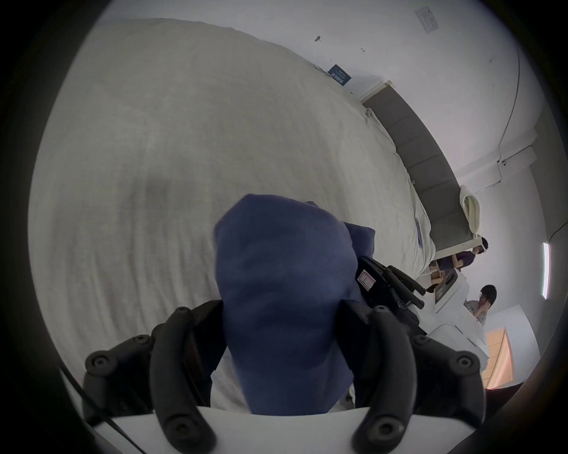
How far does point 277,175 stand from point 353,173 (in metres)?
0.22

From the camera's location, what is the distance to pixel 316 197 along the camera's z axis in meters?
0.22

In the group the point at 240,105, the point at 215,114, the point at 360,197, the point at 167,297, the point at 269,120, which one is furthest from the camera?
the point at 360,197

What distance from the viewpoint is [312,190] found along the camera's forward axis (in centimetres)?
21.8

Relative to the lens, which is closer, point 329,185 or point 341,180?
point 329,185

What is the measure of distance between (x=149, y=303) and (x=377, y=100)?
141.0cm

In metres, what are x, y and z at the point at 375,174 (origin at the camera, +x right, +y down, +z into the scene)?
(0.265, -0.154, 0.429)

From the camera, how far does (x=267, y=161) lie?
18.3cm

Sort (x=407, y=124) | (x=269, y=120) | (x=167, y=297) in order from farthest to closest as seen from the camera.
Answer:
(x=407, y=124) → (x=269, y=120) → (x=167, y=297)

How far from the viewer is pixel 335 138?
0.33 m

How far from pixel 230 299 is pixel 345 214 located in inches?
8.52

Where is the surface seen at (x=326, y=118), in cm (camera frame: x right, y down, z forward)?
(10.1, -26.4, 34.3)

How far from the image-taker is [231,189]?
5.73 inches

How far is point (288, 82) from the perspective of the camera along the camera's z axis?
31.2 centimetres

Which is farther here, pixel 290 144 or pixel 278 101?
pixel 278 101

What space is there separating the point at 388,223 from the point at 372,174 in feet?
0.47

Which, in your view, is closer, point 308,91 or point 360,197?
point 360,197

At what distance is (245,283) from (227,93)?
0.802 ft

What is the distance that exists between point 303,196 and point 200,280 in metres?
0.15

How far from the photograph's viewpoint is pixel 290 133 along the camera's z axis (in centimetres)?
23.1

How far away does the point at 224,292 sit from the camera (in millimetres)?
98

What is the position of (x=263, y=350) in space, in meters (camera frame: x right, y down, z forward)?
(-0.013, 0.073, 0.082)

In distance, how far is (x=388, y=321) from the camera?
61 millimetres
